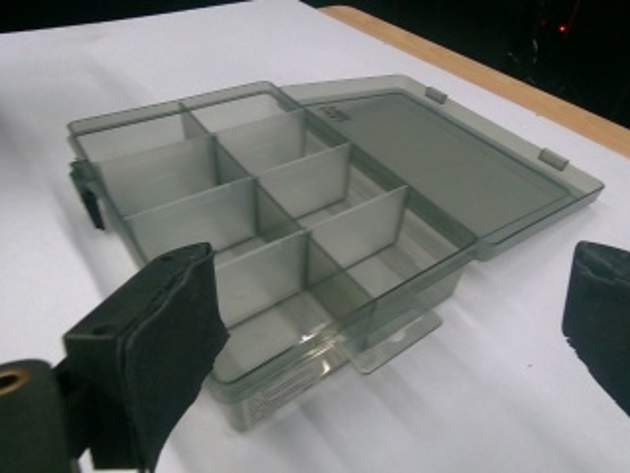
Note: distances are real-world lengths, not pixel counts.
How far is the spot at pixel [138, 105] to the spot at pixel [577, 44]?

About 1.891 m

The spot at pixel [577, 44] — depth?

About 1.644 m

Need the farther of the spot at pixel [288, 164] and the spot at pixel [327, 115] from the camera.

The spot at pixel [327, 115]

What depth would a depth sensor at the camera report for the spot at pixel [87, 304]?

About 0.214 m

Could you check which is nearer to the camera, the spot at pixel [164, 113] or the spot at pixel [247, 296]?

The spot at pixel [247, 296]

